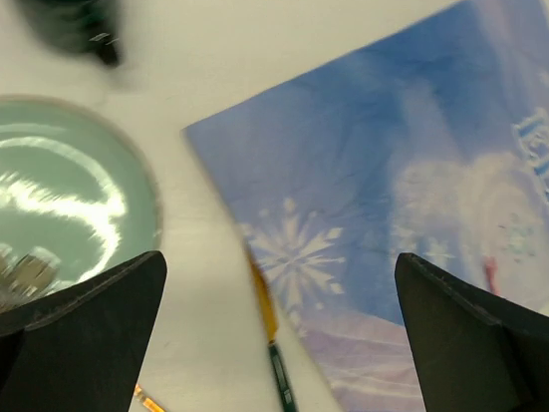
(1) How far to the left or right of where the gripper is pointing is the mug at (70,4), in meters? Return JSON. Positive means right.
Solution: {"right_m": -0.154}
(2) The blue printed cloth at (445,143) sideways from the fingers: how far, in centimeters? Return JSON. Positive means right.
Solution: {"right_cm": 19.1}
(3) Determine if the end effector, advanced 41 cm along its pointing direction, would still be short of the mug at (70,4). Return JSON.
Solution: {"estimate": false}
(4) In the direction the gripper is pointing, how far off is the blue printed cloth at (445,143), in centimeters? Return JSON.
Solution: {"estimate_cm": 29.5}
